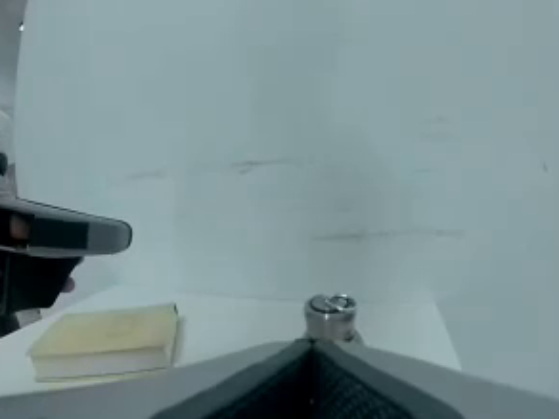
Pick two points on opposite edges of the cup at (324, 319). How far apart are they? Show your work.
True span ≈ 5.0 cm
Edges: (305, 319), (355, 319)
Span in pixels = 355 − 305 = 50 px
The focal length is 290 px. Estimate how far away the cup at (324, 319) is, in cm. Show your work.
Distance = focal length × true span ÷ span in pixels = 290 × 5.0 ÷ 50 = 29.0 cm
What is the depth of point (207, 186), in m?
0.61
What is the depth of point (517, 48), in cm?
44.9
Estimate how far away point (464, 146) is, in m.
0.49
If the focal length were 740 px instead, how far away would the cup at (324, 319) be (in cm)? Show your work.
Distance = focal length × true span ÷ span in pixels = 740 × 5.0 ÷ 50 = 74.0 cm
